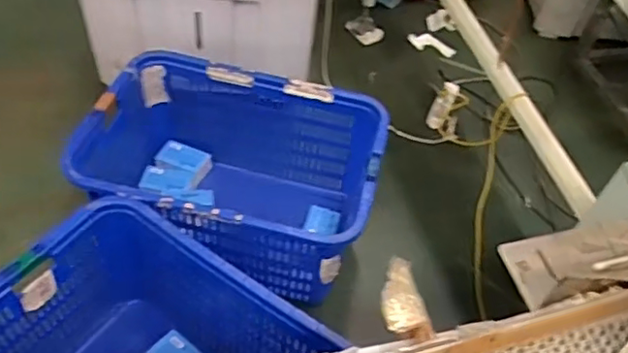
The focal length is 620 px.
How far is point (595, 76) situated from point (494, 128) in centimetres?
64.3

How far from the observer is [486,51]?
1.901 meters

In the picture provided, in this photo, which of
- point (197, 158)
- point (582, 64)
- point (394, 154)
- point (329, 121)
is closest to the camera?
point (329, 121)

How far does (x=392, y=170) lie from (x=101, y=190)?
3.144 ft

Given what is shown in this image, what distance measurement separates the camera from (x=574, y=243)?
798 mm

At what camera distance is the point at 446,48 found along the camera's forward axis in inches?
93.04

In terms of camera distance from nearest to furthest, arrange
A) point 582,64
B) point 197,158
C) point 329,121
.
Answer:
point 329,121, point 197,158, point 582,64

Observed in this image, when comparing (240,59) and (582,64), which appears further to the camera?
(582,64)

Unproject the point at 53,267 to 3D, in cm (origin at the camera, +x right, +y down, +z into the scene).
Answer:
(-54.4, 19.0, 129.6)

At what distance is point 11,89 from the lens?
6.863 feet

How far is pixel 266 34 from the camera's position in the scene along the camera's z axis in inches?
70.52

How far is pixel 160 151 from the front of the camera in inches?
71.60

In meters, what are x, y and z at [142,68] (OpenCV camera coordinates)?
(-0.460, -0.290, 1.665)

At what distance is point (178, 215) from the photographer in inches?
53.63

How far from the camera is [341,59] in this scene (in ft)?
7.784

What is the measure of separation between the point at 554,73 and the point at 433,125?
0.762m

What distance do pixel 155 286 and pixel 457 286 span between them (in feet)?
2.665

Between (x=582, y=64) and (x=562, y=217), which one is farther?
(x=582, y=64)

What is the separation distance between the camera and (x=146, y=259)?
1.417 metres

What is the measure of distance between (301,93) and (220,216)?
1.532ft

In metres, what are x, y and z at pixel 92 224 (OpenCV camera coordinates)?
(-0.471, 0.102, 1.317)

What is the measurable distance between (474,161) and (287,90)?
0.703 metres

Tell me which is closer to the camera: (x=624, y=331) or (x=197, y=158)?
(x=624, y=331)
